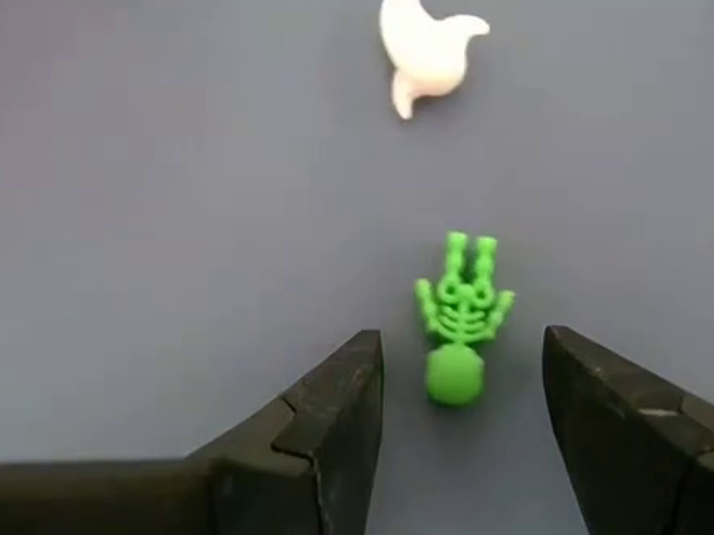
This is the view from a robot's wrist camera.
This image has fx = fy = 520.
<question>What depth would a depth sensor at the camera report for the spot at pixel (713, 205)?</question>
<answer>Roughly 113 mm.</answer>
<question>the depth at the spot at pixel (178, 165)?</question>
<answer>Roughly 128 mm.</answer>
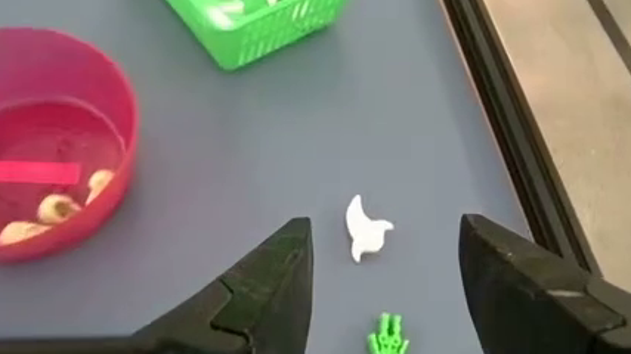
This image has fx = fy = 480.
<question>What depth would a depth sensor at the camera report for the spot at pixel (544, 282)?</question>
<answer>Roughly 71 mm.</answer>
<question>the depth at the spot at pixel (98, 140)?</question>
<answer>Roughly 269 mm.</answer>
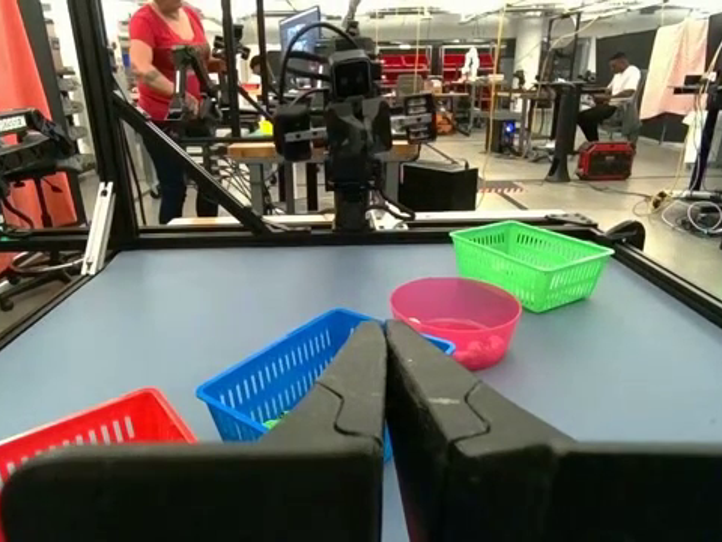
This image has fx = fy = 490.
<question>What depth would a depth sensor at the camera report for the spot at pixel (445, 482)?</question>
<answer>Roughly 65 mm.</answer>
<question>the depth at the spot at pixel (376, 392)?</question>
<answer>Roughly 73 mm.</answer>
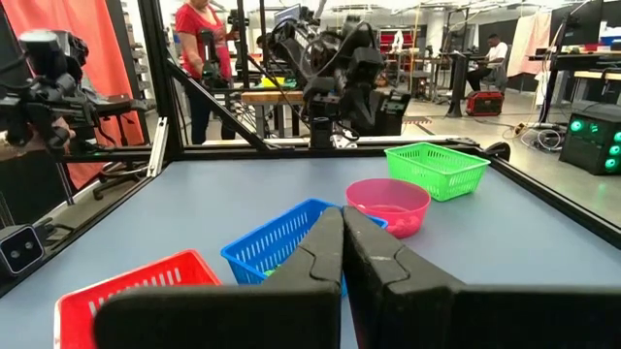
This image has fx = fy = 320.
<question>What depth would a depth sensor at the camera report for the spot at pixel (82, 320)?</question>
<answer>Roughly 259 mm.</answer>
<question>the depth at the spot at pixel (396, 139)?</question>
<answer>Roughly 822 mm.</answer>
